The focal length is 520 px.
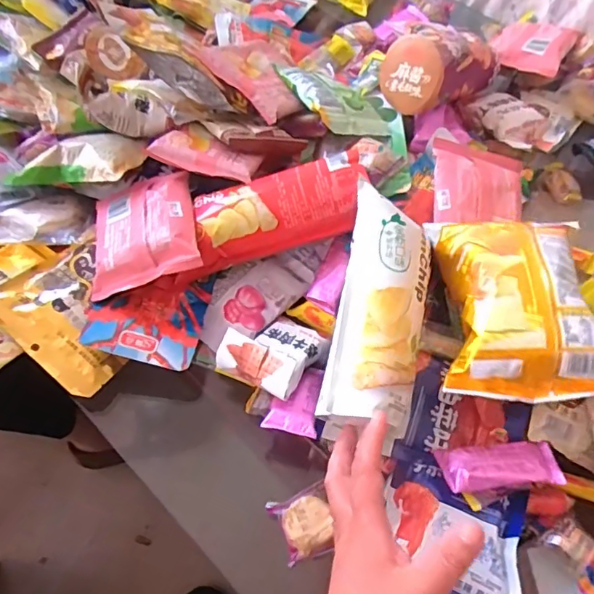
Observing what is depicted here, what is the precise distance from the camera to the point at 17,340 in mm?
468

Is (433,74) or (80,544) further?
(80,544)

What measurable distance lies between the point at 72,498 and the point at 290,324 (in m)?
0.64

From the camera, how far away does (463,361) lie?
404mm

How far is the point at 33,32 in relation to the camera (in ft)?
2.01

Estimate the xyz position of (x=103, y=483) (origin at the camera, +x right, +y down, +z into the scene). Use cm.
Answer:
(-34.7, 33.8, 89.3)

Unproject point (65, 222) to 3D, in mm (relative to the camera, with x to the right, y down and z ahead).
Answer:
(-239, -74, 542)

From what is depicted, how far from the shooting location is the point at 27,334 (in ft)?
1.55

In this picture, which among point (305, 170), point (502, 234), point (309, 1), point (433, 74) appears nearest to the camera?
point (502, 234)

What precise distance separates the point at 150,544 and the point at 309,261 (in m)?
0.62

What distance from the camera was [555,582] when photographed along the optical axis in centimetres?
39.9

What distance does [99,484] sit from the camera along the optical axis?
0.89 m

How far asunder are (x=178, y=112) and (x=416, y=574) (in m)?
0.46

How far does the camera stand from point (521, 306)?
39.9 cm

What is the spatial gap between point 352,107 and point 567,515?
448 millimetres

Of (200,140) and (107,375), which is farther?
(200,140)

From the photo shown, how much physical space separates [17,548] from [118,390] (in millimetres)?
571

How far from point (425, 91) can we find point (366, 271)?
0.26 metres

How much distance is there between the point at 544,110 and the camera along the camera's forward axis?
682mm

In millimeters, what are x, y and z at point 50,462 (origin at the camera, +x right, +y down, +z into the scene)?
(-441, 297, 893)

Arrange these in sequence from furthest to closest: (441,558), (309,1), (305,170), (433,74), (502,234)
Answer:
1. (309,1)
2. (433,74)
3. (305,170)
4. (502,234)
5. (441,558)

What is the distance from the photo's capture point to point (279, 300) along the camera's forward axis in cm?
52.6

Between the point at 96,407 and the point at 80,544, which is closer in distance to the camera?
the point at 96,407
